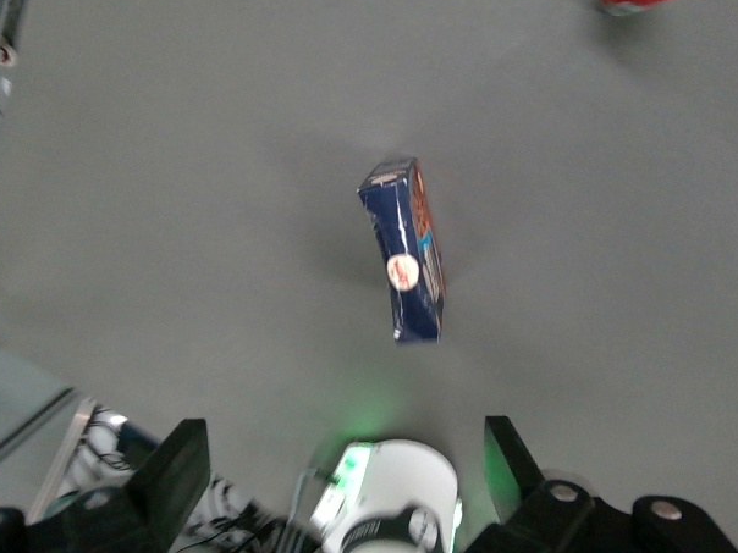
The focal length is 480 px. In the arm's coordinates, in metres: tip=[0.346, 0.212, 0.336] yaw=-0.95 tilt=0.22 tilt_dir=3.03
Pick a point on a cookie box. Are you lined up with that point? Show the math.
Cookie box: pixel (405, 250)
Going straight down, the gripper lands at: (399, 246)
Gap right in the picture: about 0.003 m
Gap up in the picture: about -0.004 m
Picture right, in the arm's axes = (cos(yaw), sin(yaw)) = (cos(-0.95), sin(-0.95)) = (0.582, -0.813)
Picture up, in the arm's axes = (-sin(yaw), cos(yaw)) = (0.813, 0.582)
Move = gap right * picture right + gap up * picture up = 0.003 * (0.582, -0.813) + (-0.004) * (0.813, 0.582) = (-0.002, -0.005) m
Goal = tip + move = (0.346, 0.212) + (-0.002, -0.005) = (0.344, 0.207) m
Length of the move = sqrt((-0.002)^2 + (-0.005)^2) = 0.005 m
Lined up (within 0.02 m)? 0.005 < 0.02, so yes
